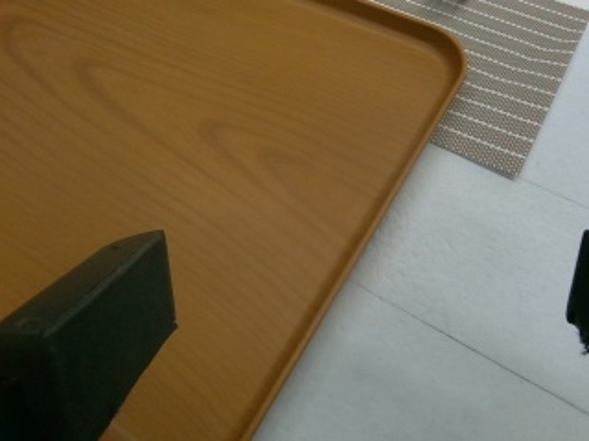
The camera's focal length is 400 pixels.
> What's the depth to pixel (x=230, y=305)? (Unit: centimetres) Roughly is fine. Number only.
18
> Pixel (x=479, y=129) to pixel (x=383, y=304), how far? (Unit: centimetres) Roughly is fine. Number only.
11
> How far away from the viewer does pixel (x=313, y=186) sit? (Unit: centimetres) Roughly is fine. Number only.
20
